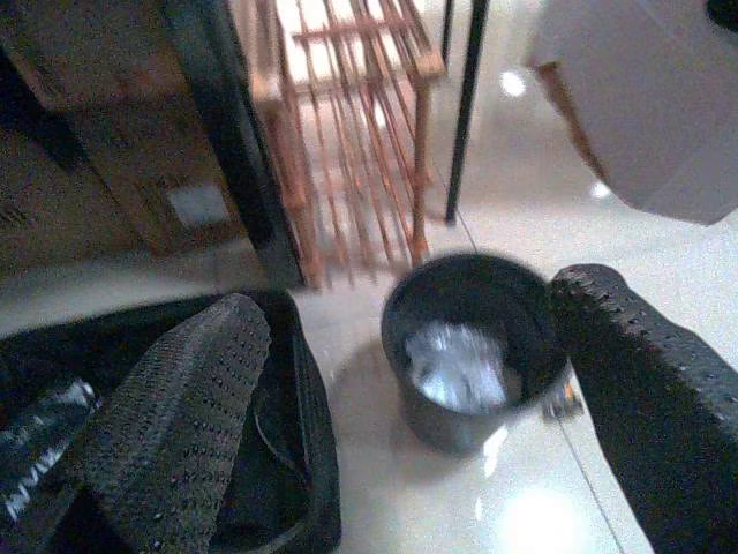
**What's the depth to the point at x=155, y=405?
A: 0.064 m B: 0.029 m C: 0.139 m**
A

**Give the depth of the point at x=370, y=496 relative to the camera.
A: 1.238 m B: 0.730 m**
B

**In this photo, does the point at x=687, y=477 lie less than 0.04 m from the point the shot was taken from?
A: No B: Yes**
A

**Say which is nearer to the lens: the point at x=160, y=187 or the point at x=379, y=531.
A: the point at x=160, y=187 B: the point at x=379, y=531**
B

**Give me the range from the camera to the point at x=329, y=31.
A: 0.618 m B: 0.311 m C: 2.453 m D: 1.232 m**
A

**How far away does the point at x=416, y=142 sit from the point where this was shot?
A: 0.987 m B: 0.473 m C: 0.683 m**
C

